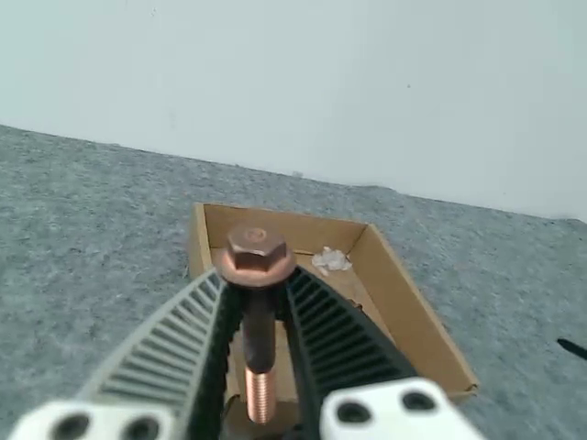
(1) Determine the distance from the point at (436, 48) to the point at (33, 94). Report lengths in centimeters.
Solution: 34.9
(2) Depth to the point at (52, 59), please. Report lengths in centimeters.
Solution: 32.5
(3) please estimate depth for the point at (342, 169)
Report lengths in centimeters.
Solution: 44.3
